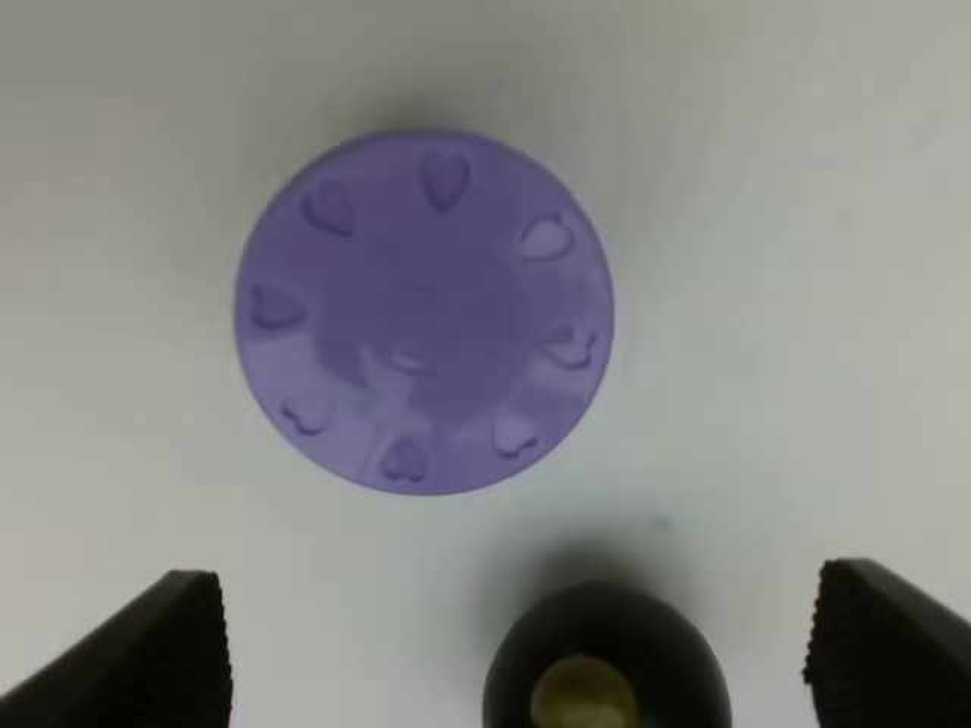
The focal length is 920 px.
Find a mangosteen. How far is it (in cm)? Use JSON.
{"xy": [607, 674], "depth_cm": 20.3}
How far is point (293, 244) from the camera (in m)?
0.167
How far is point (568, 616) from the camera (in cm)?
22.4
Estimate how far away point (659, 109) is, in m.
0.216
